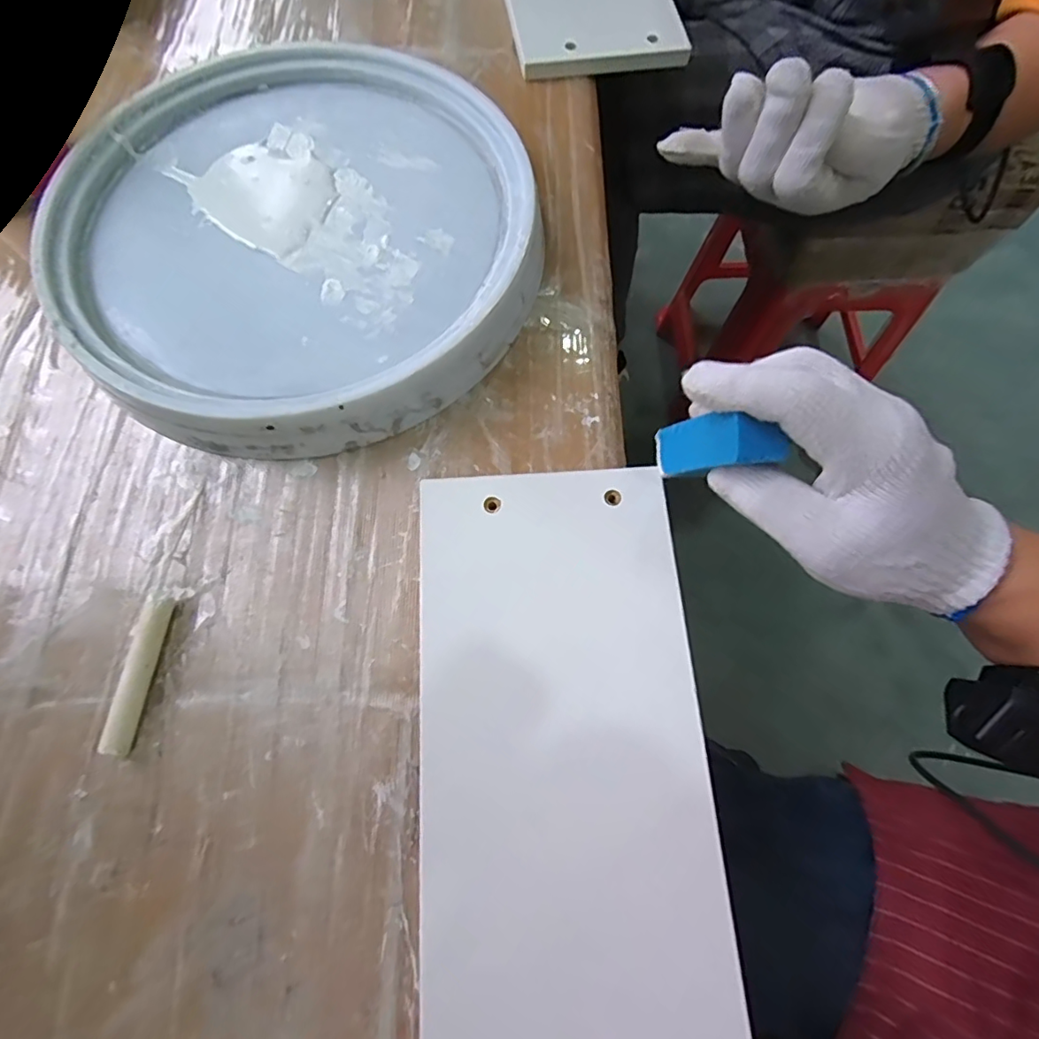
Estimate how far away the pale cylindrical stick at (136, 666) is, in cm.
27.0
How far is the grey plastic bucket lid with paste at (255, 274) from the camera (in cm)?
34.3
